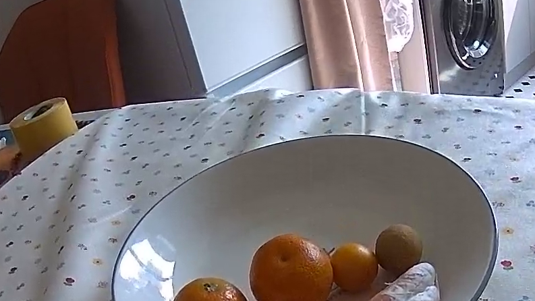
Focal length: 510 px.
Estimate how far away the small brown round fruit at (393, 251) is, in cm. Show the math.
True size ≈ 2.5 cm
Endpoints: (378, 262), (417, 234)
Size in pixels = √((417 − 378)² + (262 − 234)²) = 48 px
Distance from the camera = focal length × true size ÷ size in pixels = 510 × 2.5 ÷ 48 = 26.6 cm
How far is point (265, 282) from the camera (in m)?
0.245
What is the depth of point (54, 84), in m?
1.146
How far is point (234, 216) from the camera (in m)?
0.332
